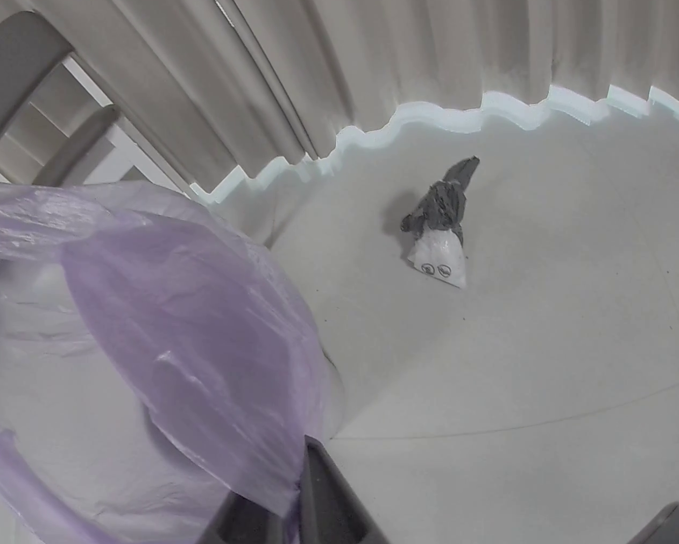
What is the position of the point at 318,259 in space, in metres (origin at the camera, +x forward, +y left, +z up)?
(0.591, 0.044, 0.027)

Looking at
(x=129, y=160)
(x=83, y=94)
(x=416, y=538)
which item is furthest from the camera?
(x=83, y=94)

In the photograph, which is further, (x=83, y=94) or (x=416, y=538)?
(x=83, y=94)

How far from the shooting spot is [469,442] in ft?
1.14

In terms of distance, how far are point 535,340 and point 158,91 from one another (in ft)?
3.24

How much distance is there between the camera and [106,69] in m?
0.45

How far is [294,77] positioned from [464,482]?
797mm

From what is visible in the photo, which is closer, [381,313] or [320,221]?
[381,313]

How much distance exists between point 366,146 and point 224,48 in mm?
429

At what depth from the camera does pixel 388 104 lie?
0.67 m

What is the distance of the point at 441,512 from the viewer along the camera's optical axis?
0.996 feet

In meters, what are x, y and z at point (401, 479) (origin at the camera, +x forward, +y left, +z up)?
(0.344, -0.102, -0.297)

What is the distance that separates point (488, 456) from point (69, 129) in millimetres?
1220

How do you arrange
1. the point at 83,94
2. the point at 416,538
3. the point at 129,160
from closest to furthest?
the point at 416,538 < the point at 129,160 < the point at 83,94

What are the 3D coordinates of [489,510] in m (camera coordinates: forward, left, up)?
(0.287, -0.225, -0.316)

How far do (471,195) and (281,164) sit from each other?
543 millimetres

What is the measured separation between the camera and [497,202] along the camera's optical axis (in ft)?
1.74

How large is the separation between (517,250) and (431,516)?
448 millimetres

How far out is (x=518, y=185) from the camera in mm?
535

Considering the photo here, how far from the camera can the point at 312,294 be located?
21.75 inches

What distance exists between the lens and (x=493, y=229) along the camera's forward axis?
507 mm

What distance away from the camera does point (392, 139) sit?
71.9 centimetres

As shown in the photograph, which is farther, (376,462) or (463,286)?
(463,286)
